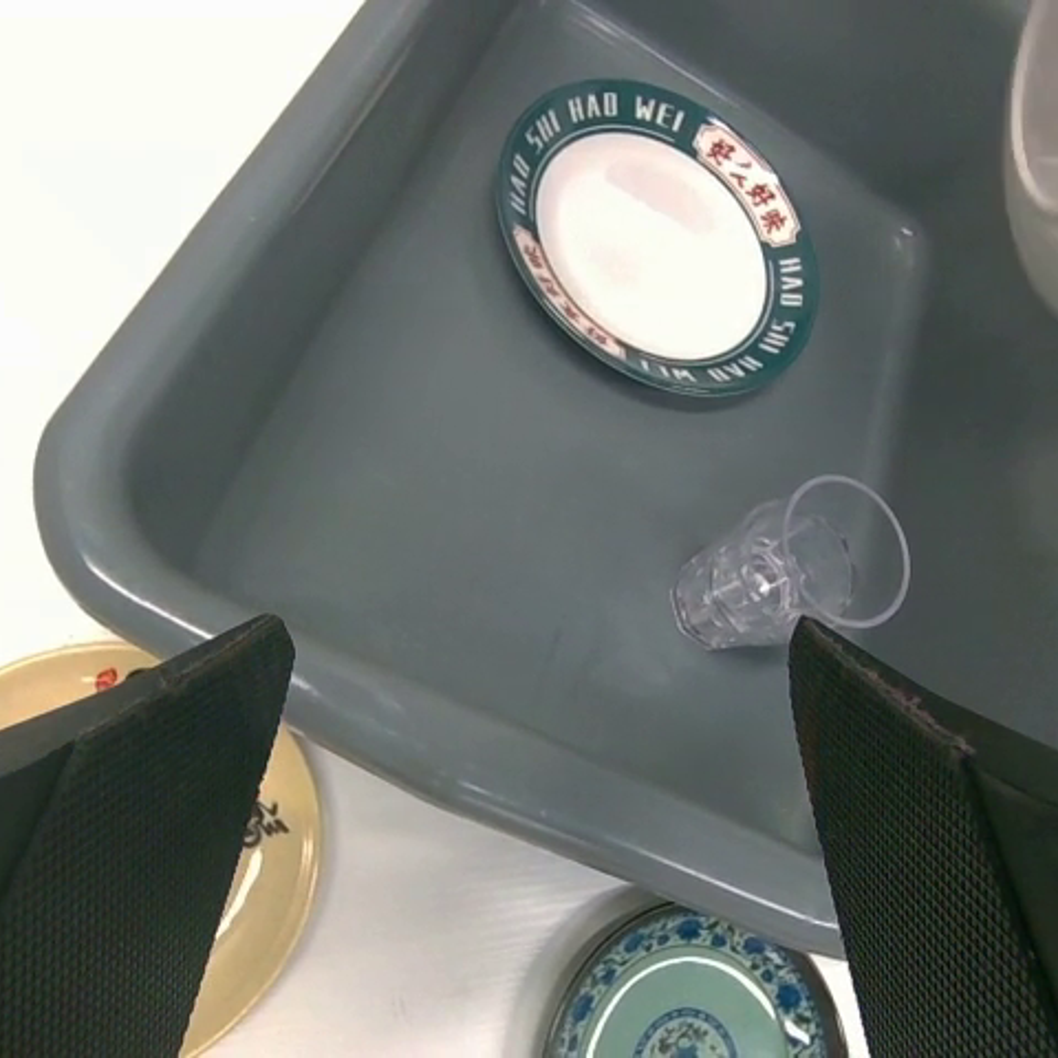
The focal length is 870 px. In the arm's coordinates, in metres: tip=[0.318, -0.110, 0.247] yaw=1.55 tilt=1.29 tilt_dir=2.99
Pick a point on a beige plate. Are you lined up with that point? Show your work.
Beige plate: at (272, 893)
Where the gripper would land if it went straight down: (409, 714)
Gap right in the image ≈ -0.015 m
Gap up in the image ≈ -0.046 m
Image right, in the arm's axes = (cos(yaw), sin(yaw)) = (cos(1.55), sin(1.55)) = (0.021, 1.000)
Image up, in the arm's axes = (-sin(yaw), cos(yaw)) = (-1.000, 0.021)
Move = gap right * image right + gap up * image up = -0.015 * (0.021, 1.000) + (-0.046) * (-1.000, 0.021) = (0.046, -0.016) m
Target = tip + move = (0.318, -0.110) + (0.046, -0.016) = (0.364, -0.126) m
Length of the move = sqrt(0.046^2 + (-0.016)^2) = 0.049 m
Lined up (within 0.02 m)? 0.049 >= 0.02, so no
